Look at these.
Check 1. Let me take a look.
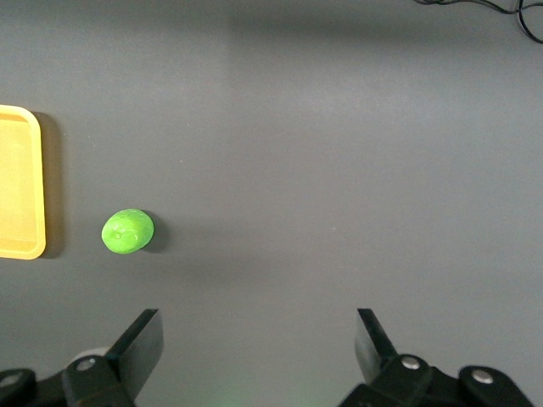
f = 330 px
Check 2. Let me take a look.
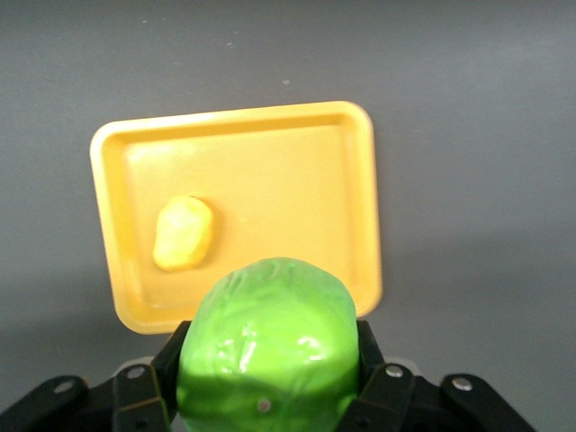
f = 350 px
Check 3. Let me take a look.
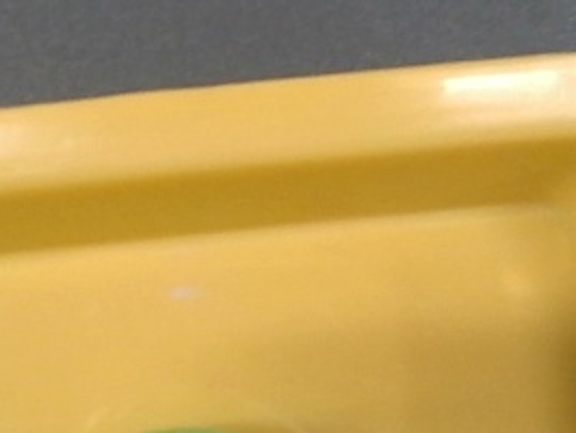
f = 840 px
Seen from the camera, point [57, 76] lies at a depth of 17 cm.
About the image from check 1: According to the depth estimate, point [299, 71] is 53 cm from the camera.
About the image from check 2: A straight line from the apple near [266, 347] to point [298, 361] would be 1 cm long.
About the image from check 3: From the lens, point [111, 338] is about 16 cm away.
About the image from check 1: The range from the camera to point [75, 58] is 54 cm.
